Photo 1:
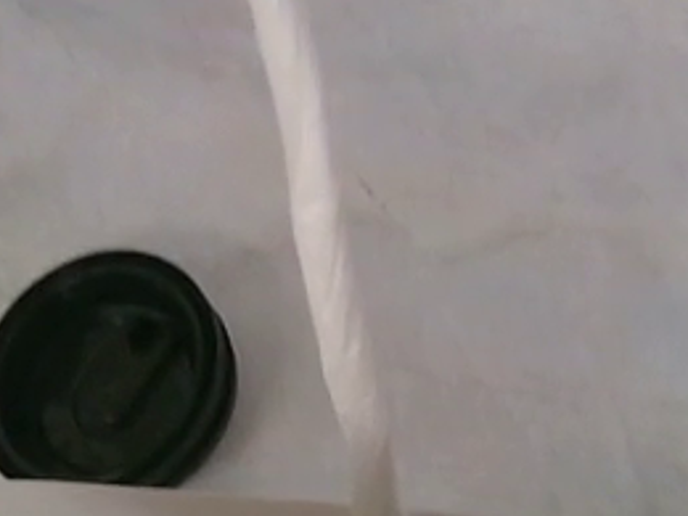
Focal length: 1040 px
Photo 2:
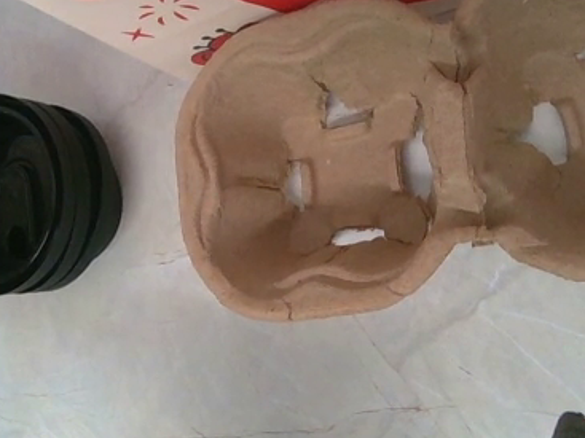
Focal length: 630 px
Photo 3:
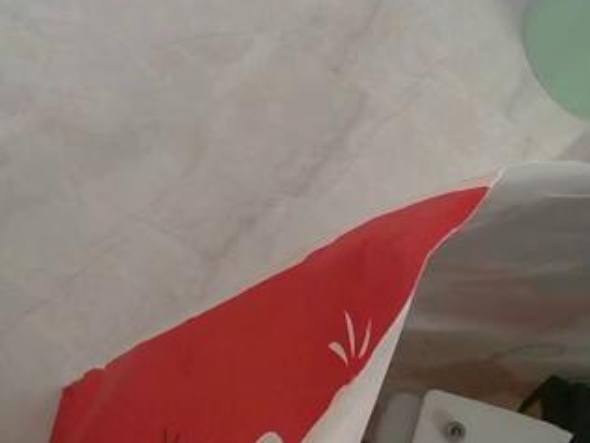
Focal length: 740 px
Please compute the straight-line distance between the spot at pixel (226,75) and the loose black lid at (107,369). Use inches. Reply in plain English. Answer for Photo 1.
About 5.7 inches, straight-line.

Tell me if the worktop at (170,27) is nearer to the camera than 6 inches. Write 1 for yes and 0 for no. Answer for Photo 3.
0

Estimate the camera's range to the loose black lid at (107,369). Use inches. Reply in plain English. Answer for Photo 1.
That's 14.2 inches.

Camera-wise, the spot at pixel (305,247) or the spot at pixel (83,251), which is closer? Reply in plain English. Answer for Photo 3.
The closer one is the spot at pixel (83,251).

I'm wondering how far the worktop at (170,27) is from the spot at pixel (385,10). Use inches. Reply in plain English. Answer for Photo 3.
It's about 6.1 inches.

